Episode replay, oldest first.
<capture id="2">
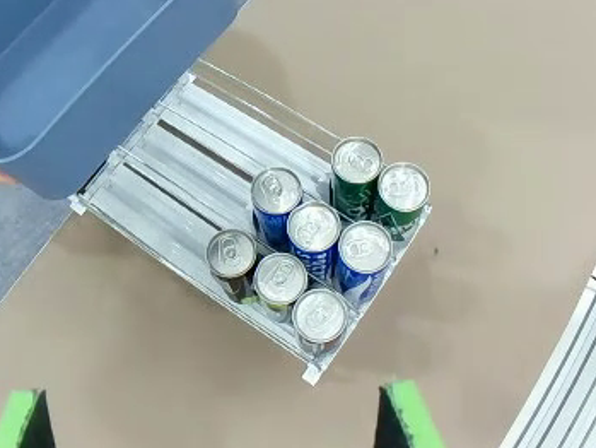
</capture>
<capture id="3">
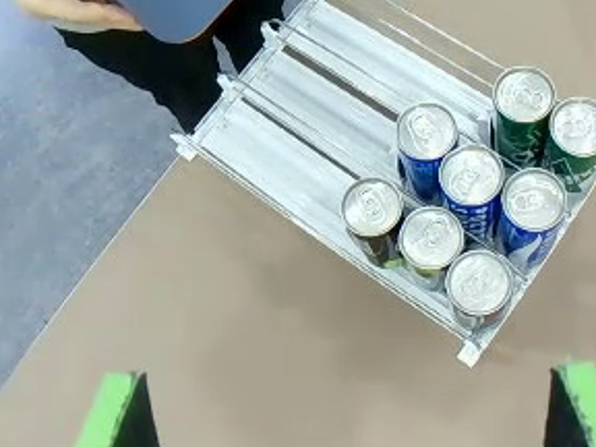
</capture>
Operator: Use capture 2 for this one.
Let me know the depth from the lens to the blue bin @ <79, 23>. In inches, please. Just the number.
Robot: 24
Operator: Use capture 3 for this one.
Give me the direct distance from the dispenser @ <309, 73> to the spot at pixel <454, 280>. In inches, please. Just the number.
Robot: 12
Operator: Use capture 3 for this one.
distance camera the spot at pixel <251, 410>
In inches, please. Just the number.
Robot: 28
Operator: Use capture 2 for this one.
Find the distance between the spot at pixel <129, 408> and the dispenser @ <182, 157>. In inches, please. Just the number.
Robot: 12
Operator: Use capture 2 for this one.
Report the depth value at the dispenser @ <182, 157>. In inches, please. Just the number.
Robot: 30
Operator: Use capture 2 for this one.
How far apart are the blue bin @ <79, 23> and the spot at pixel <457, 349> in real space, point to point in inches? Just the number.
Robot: 22
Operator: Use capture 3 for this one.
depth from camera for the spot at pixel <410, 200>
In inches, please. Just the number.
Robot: 27
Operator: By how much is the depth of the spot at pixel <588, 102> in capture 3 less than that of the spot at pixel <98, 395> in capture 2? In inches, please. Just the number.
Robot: 4
